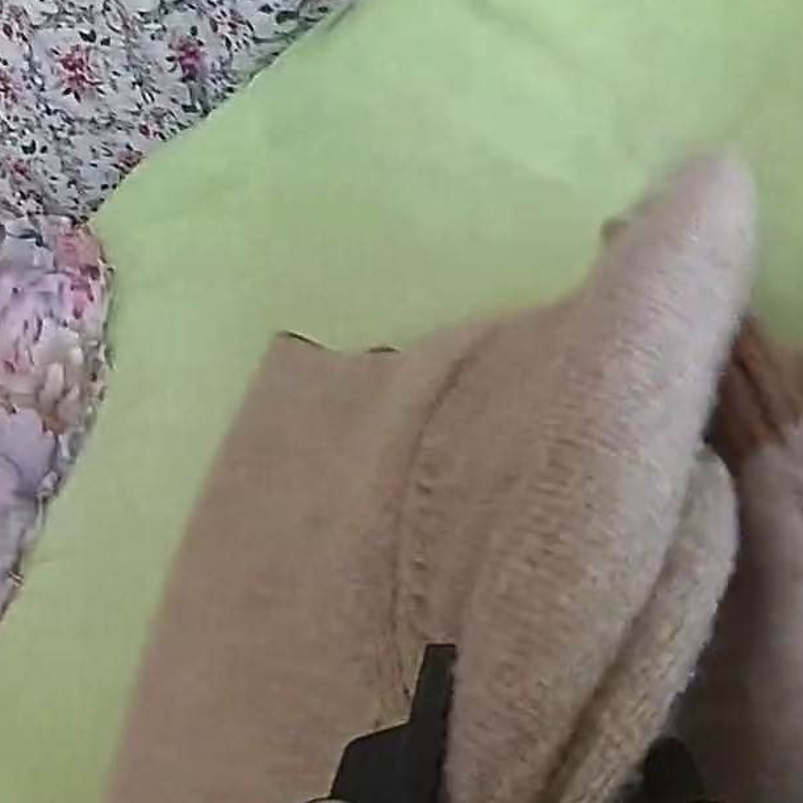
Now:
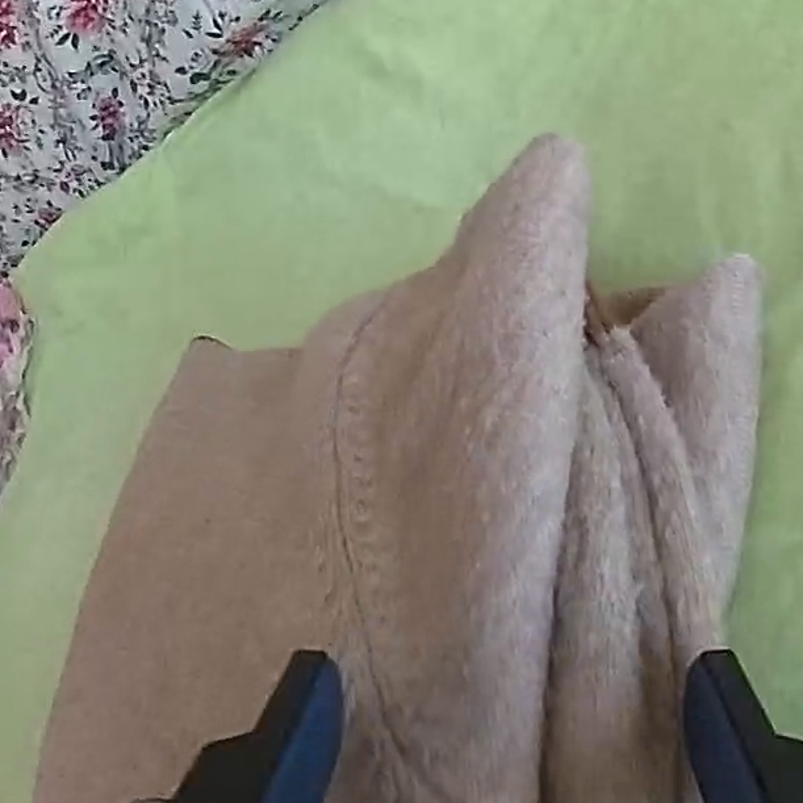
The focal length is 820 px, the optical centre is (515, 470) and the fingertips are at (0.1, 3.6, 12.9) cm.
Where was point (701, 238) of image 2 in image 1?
out of view
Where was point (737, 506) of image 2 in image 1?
out of view
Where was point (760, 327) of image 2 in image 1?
out of view
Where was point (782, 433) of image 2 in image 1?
out of view
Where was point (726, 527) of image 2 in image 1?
out of view
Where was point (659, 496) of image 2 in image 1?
out of view
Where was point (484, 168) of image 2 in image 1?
[623, 142]
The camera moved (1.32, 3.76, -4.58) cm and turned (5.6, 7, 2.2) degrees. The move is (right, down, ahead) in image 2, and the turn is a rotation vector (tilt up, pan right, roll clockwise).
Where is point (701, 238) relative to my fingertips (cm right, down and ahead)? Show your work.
In image 1: out of view, so can't triangulate
Estimated depth: about 21.8 cm
Right of the camera: about 5.2 cm
Down from the camera: about -6.5 cm
From the fingertips = (right, down, depth) - fingertips = (5.2, -6.5, 21.8) - (0.1, 3.6, 12.9) = (5.1, -10.1, 8.9) cm
If I closed now, would that point be between the fingertips? no
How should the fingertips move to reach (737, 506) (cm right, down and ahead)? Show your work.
In image 1: out of view, so can't triangulate
Estimated depth: about 15.9 cm
Right of the camera = (x - centre x) * depth / focal length = (737 - 515) * 15.9 / 820 = 4.3 cm
Down from the camera = (y - centre y) * depth / focal length = (506 - 470) * 15.9 / 820 = 0.7 cm
From the fingertips = (right, down, depth) - fingertips = (4.3, 0.7, 15.9) - (0.1, 3.6, 12.9) = (4.2, -2.9, 3.0) cm
If I closed now, would that point be between the fingertips? no
